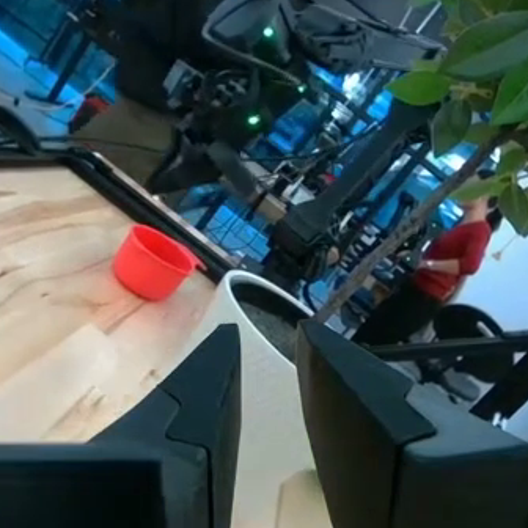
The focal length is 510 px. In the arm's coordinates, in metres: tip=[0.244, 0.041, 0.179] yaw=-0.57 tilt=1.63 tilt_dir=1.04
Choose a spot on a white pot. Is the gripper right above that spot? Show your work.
White pot: at (275, 456)
Spot straight below the gripper: below the image
Error right in the image ~ 0.109 m
Error up in the image ~ 0.161 m
Image right, in the arm's axes = (cos(yaw), sin(yaw)) = (cos(-0.57), sin(-0.57)) = (0.842, -0.540)
Image up, in the arm's axes = (-sin(yaw), cos(yaw)) = (0.540, 0.842)
Move = error right * image right + error up * image up = 0.109 * (0.842, -0.540) + 0.161 * (0.540, 0.842) = (0.179, 0.077) m
New position = tip + move = (0.244, 0.041) + (0.179, 0.077) = (0.423, 0.118) m
Distance to move = sqrt(0.179**2 + 0.077**2) = 0.195 m
Lined up (within 0.02 m)? 0.195 >= 0.02, so no
